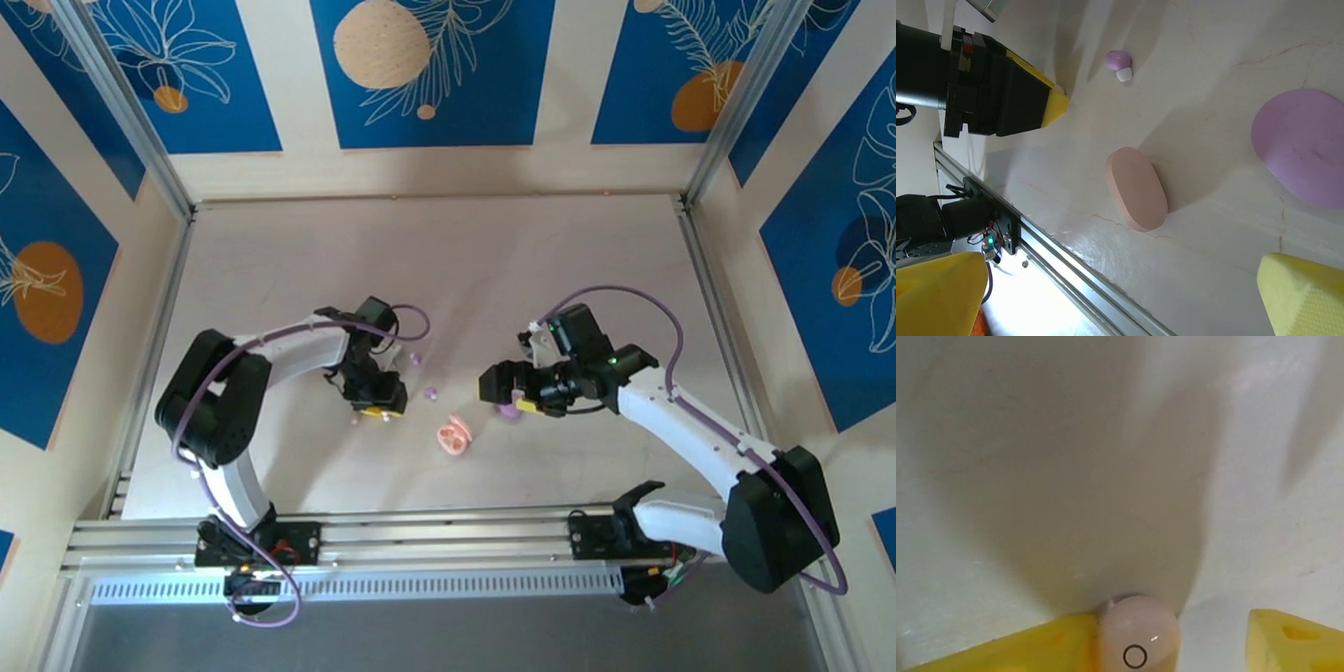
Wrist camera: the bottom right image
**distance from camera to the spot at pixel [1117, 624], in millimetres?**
Approximately 88 millimetres

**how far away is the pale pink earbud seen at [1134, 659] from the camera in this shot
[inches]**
Approximately 3.4 inches

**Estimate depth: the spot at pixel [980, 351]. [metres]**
Approximately 0.060 metres

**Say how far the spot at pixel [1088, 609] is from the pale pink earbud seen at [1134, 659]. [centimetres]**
Approximately 1.3 centimetres

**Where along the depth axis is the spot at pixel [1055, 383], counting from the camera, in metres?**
Approximately 0.065 metres

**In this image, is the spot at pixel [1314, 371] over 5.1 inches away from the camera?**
No

